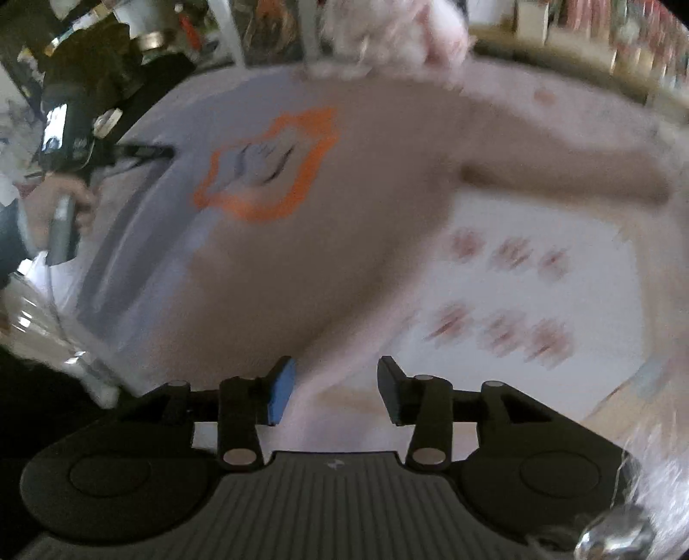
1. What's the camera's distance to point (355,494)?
4.6 cm
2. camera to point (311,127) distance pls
27.8 cm
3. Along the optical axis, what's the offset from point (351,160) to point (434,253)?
-4.3 cm
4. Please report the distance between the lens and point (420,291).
19.8 cm
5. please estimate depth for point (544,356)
17.3 cm
